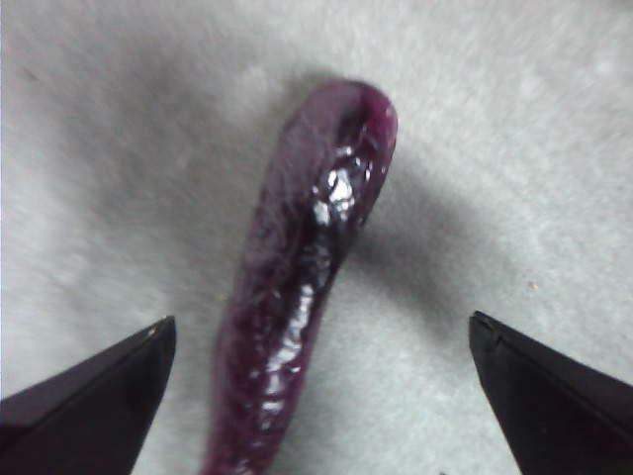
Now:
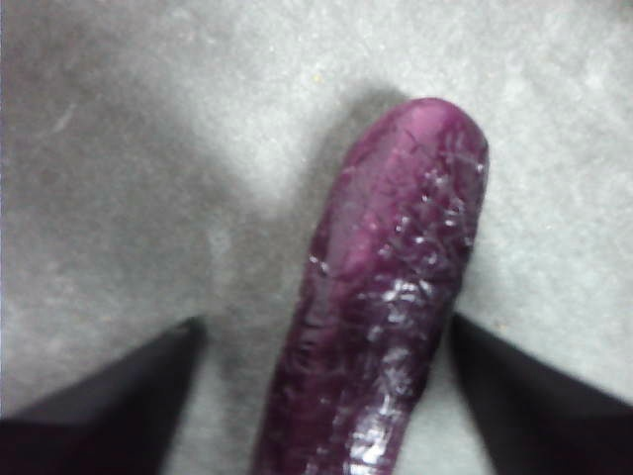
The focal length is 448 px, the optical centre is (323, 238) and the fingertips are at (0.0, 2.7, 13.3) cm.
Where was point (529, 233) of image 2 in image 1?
[554, 205]
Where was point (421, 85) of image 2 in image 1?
[446, 94]
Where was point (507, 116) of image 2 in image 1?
[525, 108]
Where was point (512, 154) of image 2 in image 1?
[533, 141]
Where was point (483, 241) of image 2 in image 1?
[512, 216]
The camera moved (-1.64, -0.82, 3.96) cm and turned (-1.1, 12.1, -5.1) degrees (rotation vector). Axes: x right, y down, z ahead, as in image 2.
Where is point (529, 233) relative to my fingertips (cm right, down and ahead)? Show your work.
Match in image 1: (554, 205)
Lens distortion: small
With the camera's turn undone = (554, 205) rotated by (1.1, -12.1, 5.1) degrees = (447, 214)
Shift in x = 447 - 529 = -82 px
Pixels from centre = 447 - 323 = 124 px
Depth = (focal length * move right - pixels from centre * move ahead) / shift = (448 * (-1.64) - 124 * 3.96) / (-82) = (-734.72 - 491.04) / (-82) = -1225.76 / (-82) = 14.9 cm
Right of the camera = (x - centre x) * depth / focal length = (529 - 323) * 14.9 / 448 = 6.9 cm
Down from the camera = (y - centre y) * depth / focal length = (233 - 238) * 14.9 / 448 = -0.2 cm
Offset = (right, down, depth) - fingertips = (6.9, -0.2, 14.9) - (0.0, 2.7, 13.3) = (6.9, -2.9, 1.6) cm
Between the fingers? no
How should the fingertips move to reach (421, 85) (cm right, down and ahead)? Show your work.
Match in image 1: (446, 94)
Lens distortion: small
With the camera's turn undone = (446, 94) rotated by (1.1, -12.1, 5.1) degrees = (361, 97)
Shift in x = 361 - 421 = -60 px
Pixels from centre = 361 - 323 = 38 px
Depth = (focal length * move right - pixels from centre * move ahead) / shift = (448 * (-1.64) - 38 * 3.96) / (-60) = (-734.72 - 150.48) / (-60) = -885.2 / (-60) = 14.8 cm
Right of the camera = (x - centre x) * depth / focal length = (421 - 323) * 14.8 / 448 = 3.2 cm
Down from the camera = (y - centre y) * depth / focal length = (85 - 238) * 14.8 / 448 = -5.1 cm
Offset = (right, down, depth) - fingertips = (3.2, -5.1, 14.8) - (0.0, 2.7, 13.3) = (3.2, -7.8, 1.5) cm
Between the fingers? no
